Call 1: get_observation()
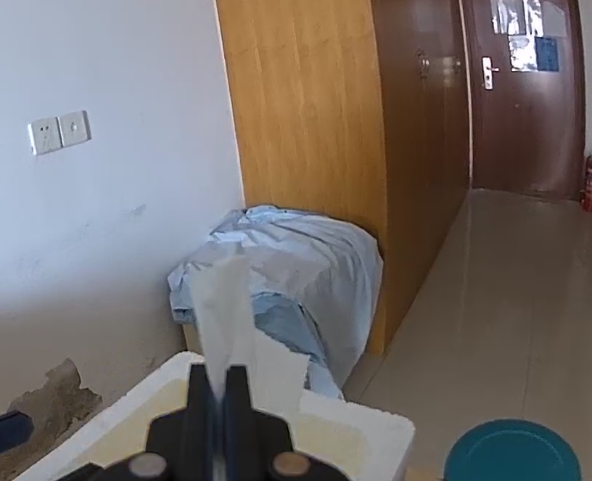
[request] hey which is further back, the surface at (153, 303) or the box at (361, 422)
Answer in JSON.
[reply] {"value": "surface at (153, 303)"}
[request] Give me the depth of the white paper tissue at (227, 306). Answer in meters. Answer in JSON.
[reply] {"value_m": 0.12}
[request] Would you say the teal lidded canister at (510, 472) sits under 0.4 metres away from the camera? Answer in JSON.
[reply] {"value": true}
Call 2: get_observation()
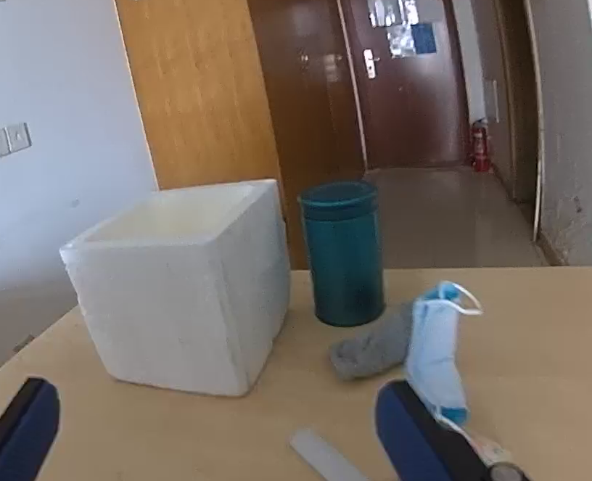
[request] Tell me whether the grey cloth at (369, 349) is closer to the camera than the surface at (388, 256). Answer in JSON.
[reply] {"value": true}
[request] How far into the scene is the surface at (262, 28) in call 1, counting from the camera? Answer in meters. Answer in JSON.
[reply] {"value_m": 1.45}
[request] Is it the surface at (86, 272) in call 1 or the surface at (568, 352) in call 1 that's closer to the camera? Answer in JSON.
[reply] {"value": "surface at (86, 272) in call 1"}
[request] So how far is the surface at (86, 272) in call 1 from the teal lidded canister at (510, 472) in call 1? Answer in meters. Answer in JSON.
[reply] {"value_m": 1.17}
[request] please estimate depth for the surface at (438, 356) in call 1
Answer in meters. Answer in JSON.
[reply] {"value_m": 1.69}
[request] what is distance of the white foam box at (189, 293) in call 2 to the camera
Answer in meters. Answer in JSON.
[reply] {"value_m": 0.36}
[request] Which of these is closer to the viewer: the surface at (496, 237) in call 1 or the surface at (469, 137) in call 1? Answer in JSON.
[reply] {"value": "surface at (496, 237) in call 1"}
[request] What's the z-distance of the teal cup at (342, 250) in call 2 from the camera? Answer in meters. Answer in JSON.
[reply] {"value_m": 0.46}
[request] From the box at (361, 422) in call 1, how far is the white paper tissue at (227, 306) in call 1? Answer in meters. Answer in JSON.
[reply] {"value_m": 0.15}
